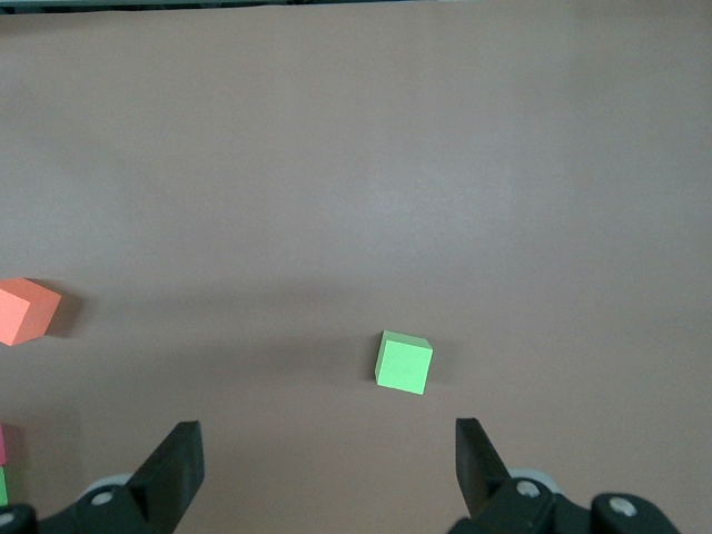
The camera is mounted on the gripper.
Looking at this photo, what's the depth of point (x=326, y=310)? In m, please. 0.599 metres
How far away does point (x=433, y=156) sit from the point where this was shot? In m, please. 0.588 metres
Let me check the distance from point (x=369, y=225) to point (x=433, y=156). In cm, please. 12.8 centimetres
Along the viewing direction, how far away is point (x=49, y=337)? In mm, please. 595 millimetres
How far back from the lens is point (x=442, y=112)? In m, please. 0.584 metres
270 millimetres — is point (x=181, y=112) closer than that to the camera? no
